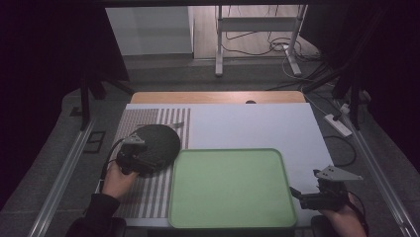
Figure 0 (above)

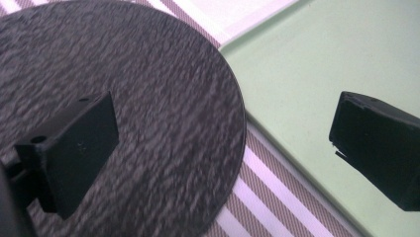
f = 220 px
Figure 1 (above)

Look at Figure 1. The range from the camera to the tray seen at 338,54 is 0.231 meters.
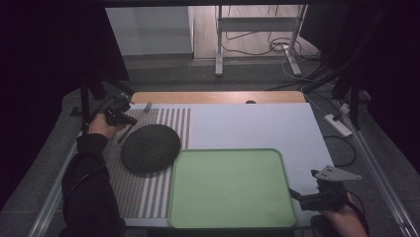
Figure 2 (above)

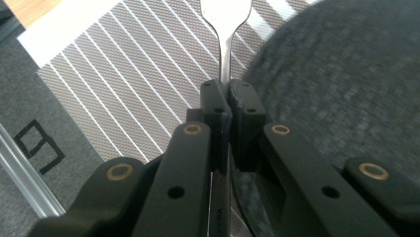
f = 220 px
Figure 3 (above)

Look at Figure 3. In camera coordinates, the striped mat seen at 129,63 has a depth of 0.157 meters.
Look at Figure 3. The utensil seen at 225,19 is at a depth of 0.110 meters.
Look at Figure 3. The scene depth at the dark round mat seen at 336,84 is 0.145 meters.
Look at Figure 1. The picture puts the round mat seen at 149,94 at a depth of 0.168 meters.
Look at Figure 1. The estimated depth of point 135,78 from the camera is 0.171 meters.
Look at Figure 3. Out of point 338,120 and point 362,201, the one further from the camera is point 338,120.
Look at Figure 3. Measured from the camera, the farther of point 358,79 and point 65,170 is point 65,170.
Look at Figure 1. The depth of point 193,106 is 0.166 meters.
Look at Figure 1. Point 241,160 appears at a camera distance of 0.145 meters.
